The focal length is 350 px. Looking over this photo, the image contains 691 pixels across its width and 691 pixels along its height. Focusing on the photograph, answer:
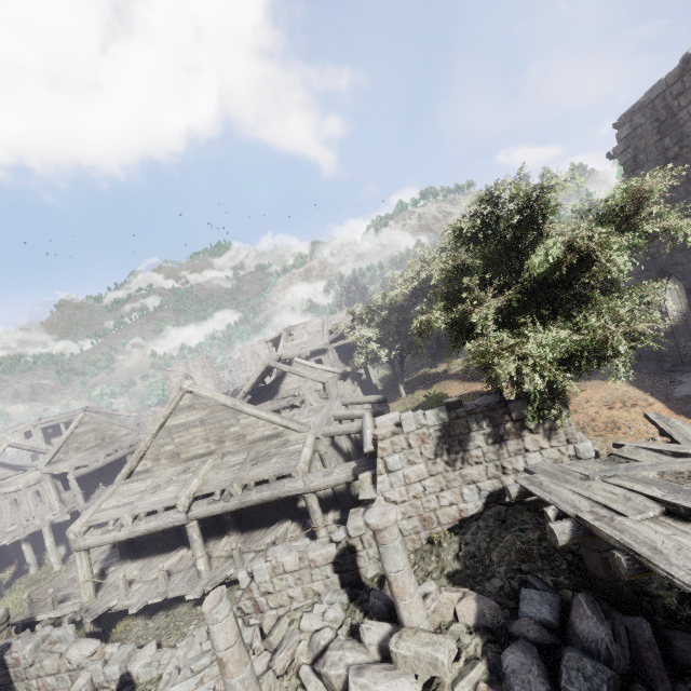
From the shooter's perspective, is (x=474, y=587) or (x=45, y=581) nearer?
(x=474, y=587)

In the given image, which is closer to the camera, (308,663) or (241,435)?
(308,663)

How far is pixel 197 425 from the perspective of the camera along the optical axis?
13977mm

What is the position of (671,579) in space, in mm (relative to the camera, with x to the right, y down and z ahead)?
(3082, 2213, 3271)

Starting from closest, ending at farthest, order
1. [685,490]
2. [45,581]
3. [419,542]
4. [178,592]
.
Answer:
[685,490], [419,542], [178,592], [45,581]

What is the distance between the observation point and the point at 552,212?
304 inches

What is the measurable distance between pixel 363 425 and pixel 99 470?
86.9 ft

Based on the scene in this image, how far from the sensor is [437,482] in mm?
8664

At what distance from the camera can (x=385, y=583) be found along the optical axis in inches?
313

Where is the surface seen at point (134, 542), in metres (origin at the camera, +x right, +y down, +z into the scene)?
(-8.70, 8.12, 14.24)

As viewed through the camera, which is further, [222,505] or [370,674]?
[222,505]

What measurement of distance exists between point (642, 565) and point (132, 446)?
36.0m

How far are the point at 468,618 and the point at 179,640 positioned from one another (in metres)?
9.24

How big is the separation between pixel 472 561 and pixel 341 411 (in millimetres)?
8816

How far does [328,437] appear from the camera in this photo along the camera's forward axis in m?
13.6

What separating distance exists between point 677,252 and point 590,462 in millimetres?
10342

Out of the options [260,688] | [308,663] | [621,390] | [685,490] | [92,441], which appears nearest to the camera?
[685,490]

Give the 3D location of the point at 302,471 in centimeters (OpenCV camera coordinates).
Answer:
(-139, 411, 1128)

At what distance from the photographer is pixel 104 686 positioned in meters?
9.54

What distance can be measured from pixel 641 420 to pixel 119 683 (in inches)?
659

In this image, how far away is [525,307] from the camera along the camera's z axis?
7.82 m

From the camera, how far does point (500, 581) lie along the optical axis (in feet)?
21.7

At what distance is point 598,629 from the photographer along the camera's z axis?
505 cm
